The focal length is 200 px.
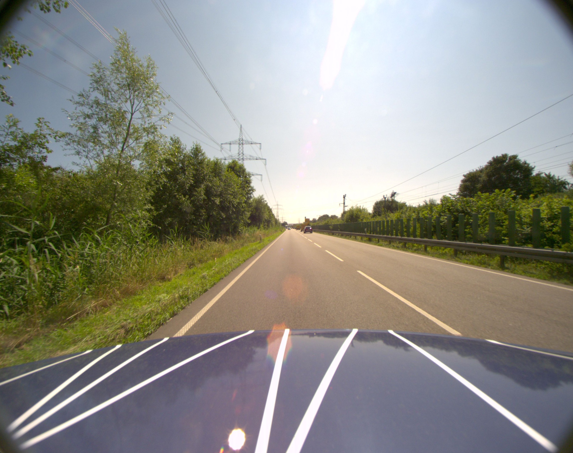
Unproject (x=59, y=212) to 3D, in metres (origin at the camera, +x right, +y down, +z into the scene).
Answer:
(-7.32, -0.52, 6.45)

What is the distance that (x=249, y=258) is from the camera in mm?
10376

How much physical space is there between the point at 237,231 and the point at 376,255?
16.1m

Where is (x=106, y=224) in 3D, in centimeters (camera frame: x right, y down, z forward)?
(-826, -20, 918)

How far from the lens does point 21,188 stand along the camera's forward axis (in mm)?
4753

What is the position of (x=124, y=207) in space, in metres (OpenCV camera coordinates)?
(-6.90, -0.91, 8.52)

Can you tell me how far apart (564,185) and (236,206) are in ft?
159

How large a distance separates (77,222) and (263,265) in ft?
21.6

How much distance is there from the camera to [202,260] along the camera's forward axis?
28.9 feet

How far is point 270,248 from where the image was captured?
53.1 feet

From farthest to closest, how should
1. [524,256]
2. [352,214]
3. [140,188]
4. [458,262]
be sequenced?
[352,214] > [140,188] > [458,262] > [524,256]

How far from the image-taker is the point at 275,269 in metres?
8.04

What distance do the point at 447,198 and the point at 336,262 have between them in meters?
10.3

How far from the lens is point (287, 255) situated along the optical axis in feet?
39.5

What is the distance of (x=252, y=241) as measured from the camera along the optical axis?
21138 mm

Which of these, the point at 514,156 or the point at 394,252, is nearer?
the point at 394,252

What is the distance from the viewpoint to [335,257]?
10450mm

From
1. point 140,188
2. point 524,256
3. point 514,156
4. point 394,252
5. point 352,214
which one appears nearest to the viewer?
point 524,256

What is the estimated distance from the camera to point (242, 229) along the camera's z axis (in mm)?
27568

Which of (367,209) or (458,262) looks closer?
(458,262)

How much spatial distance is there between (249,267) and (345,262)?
4180 millimetres

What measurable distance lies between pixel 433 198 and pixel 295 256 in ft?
206

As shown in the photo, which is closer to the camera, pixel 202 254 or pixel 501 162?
pixel 202 254
